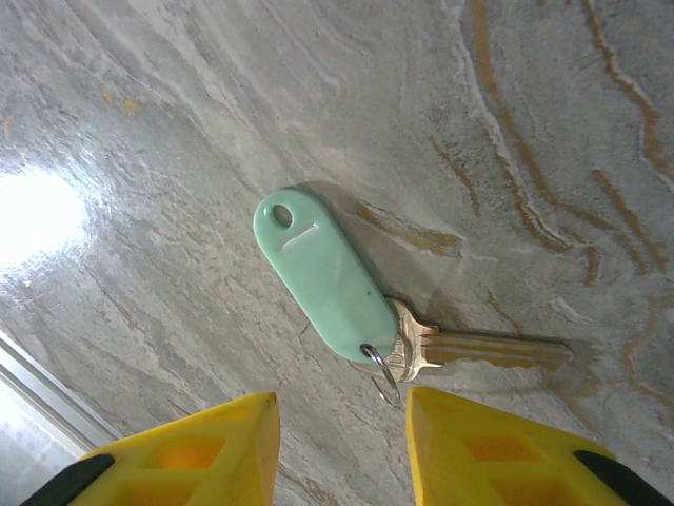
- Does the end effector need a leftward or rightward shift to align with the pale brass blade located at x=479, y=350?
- I'd say right.
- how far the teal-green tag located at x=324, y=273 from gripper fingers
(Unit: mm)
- Distance is 32 mm.
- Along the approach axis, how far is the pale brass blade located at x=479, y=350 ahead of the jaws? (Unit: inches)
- 0.3 in from the fingertips.
